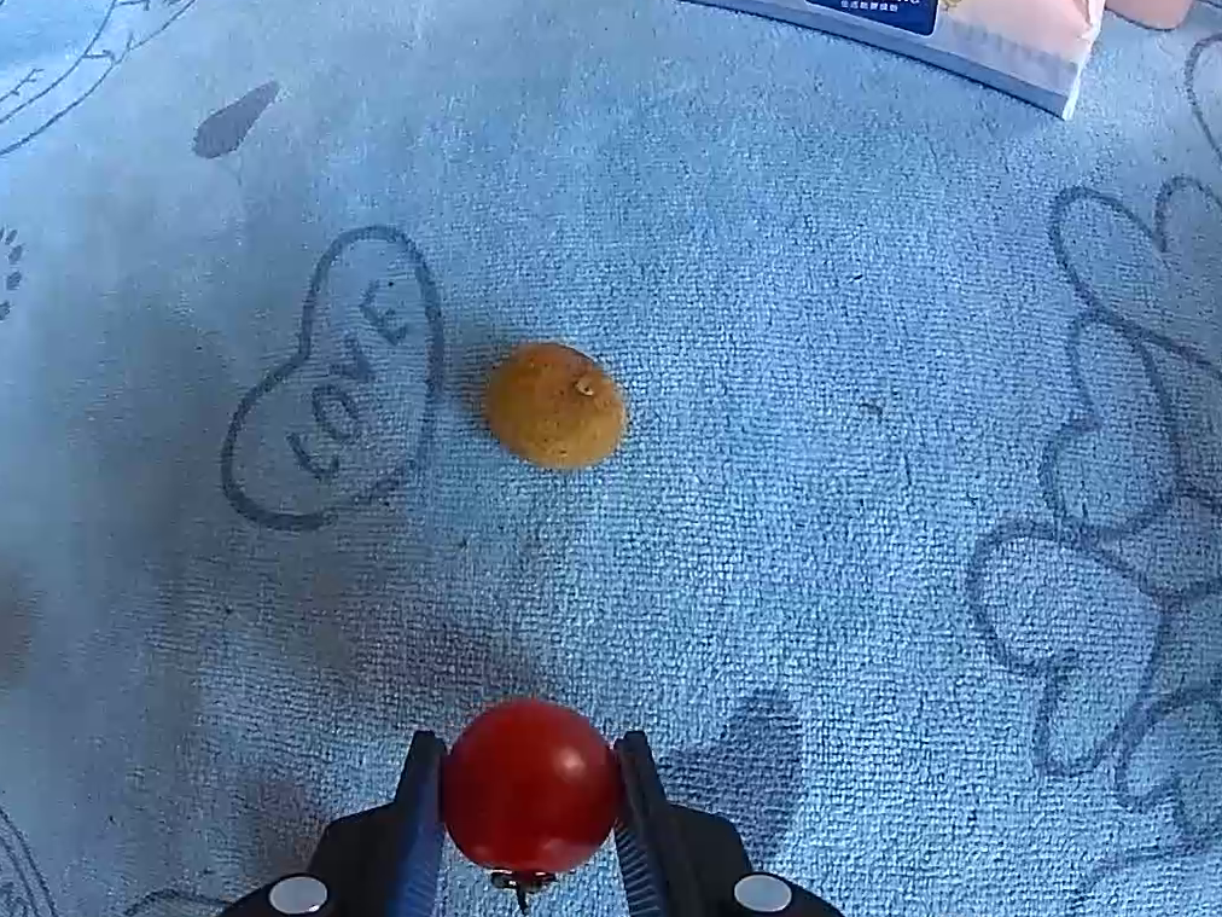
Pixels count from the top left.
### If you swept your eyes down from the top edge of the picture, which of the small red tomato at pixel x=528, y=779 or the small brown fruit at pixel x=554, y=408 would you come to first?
the small brown fruit

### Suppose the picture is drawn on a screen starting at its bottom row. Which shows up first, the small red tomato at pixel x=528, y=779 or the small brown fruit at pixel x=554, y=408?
the small red tomato

